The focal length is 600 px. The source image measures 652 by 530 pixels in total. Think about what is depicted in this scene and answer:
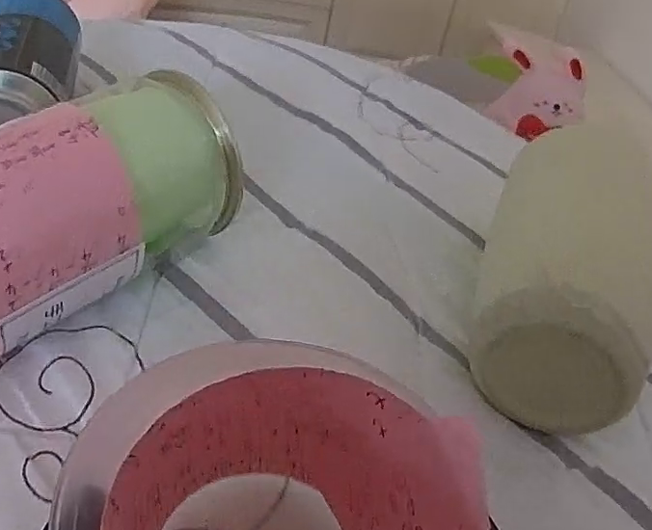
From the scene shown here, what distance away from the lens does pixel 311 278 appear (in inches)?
8.92

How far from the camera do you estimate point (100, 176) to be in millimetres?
163

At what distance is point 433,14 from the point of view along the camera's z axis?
6.109ft

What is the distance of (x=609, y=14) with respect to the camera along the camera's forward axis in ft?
5.200

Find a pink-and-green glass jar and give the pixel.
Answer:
[28,235]

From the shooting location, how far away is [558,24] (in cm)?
188.0

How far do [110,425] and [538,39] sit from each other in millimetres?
1763

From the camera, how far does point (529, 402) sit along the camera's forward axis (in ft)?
0.609

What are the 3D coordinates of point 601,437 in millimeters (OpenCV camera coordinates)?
(104, 61, 197)

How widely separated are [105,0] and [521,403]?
1189 millimetres

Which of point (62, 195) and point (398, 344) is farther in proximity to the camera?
point (398, 344)

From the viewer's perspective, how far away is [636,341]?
0.531 ft

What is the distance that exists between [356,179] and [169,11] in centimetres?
178.4

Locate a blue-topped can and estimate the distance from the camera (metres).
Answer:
[9, 62], 0.204 metres

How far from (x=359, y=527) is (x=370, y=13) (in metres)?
1.969

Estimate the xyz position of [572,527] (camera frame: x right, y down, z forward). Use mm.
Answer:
(82, 81, 166)

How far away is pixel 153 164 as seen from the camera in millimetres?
178

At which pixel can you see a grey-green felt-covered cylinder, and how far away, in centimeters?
(578, 274), 16.9 centimeters

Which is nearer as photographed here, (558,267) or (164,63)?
(558,267)

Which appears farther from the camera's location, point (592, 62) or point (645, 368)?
point (592, 62)
